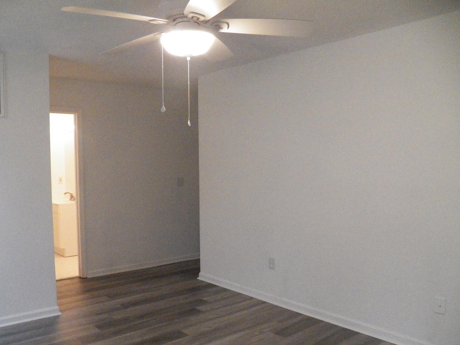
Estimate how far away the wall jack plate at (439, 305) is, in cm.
298.1
